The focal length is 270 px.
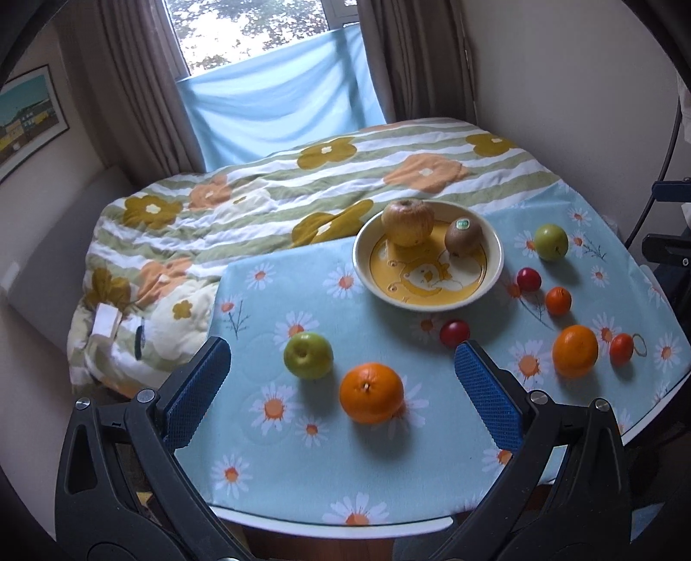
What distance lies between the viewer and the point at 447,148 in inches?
37.37

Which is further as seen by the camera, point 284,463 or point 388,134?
point 388,134

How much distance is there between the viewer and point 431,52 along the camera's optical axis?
1.05m

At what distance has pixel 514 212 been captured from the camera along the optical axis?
1.267 feet

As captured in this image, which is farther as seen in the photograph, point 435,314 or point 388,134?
point 388,134

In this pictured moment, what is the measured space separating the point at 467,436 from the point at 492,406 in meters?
0.18

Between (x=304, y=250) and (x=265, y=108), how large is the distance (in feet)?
4.25

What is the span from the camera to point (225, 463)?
21.6 cm

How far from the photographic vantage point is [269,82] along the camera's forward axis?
120.7 cm

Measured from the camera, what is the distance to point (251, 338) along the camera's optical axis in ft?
1.10

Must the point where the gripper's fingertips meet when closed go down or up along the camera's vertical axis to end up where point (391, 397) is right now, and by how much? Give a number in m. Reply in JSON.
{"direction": "down", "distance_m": 0.083}

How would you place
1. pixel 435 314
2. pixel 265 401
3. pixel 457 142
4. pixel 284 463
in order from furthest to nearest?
pixel 457 142
pixel 435 314
pixel 265 401
pixel 284 463

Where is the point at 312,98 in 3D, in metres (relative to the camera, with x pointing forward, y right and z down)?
(1.316, -0.184, -0.953)

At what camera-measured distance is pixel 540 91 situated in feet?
2.26

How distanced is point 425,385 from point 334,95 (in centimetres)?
155.1

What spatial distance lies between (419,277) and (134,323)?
0.89 metres

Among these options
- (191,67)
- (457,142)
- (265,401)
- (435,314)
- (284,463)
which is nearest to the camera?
(284,463)

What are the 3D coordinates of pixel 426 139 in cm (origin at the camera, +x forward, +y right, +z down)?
(102.2, 35.8, -53.9)

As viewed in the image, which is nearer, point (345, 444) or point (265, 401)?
point (345, 444)

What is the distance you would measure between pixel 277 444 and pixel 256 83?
1.61 meters

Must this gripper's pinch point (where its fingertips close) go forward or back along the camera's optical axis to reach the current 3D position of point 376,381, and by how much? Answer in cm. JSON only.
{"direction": "forward", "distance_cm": 8.7}

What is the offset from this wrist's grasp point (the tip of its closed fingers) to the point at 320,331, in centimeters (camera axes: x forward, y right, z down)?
(19.3, -2.9, 4.9)

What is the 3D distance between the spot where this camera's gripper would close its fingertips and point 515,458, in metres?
0.10

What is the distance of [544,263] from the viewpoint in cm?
30.3

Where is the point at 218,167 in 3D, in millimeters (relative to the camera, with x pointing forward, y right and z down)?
(1488, -799, -615)

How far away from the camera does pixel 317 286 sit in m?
0.38

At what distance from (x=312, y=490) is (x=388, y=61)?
1.64m
